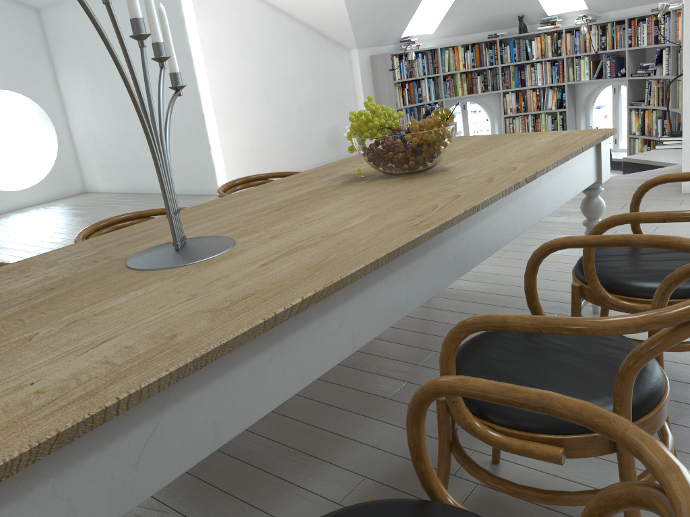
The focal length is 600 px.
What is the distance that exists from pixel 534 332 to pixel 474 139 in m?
1.76

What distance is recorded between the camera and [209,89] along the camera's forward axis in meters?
6.64

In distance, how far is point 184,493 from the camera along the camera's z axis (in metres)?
1.84

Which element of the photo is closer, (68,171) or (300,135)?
(300,135)

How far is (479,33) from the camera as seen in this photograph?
30.3 feet

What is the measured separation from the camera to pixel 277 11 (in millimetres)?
7353

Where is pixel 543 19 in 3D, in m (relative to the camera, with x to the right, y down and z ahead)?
(2.87, -3.21, 8.65)

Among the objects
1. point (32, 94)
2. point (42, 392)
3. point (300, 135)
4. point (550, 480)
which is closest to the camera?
point (42, 392)

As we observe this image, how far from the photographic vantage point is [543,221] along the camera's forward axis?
4109mm

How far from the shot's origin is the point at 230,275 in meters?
1.23

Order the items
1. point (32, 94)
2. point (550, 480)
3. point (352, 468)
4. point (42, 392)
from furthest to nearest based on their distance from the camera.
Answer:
point (32, 94), point (352, 468), point (550, 480), point (42, 392)

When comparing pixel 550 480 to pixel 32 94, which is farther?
pixel 32 94

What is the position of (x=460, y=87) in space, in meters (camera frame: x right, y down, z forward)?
(1.77, -2.36, 9.17)

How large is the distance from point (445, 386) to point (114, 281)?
2.56ft

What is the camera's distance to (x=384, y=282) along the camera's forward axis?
1301mm

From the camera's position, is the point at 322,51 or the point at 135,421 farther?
the point at 322,51

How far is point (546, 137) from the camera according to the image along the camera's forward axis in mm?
2441

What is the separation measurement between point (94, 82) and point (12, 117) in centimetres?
819

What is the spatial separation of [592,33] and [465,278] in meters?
6.50

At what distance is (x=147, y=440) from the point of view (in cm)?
87

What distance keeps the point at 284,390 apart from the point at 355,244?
38 cm

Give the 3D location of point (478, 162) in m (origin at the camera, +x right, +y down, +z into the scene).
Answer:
(0.47, -0.28, 2.11)

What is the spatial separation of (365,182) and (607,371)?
1.05 metres
